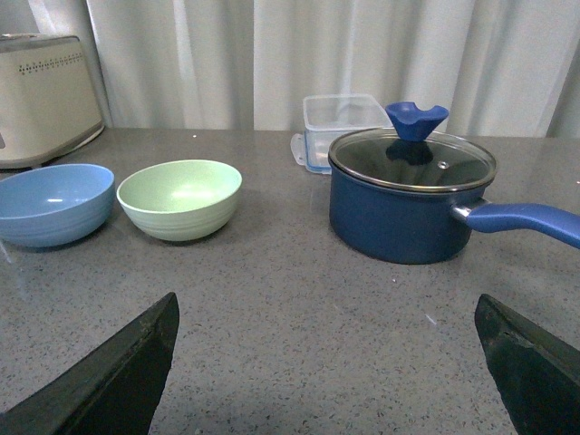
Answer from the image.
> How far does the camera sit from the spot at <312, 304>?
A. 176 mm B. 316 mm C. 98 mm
B. 316 mm
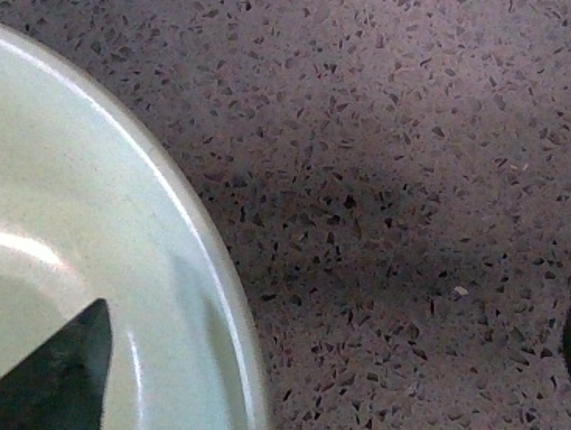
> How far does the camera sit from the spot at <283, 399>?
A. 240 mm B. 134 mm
B. 134 mm
